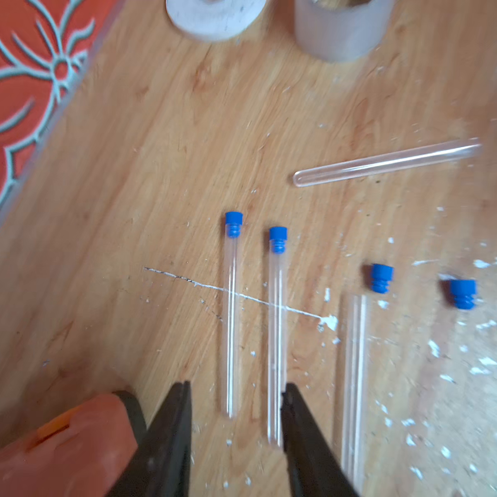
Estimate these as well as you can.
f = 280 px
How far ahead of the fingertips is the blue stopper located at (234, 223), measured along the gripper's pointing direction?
Along the tool axis, the blue stopper located at (234, 223) sits beyond the tool tip by 17.2 centimeters.
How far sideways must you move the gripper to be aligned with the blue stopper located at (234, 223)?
Centering the tool tip on the blue stopper located at (234, 223) calls for a sideways translation of 0.5 centimeters to the left.
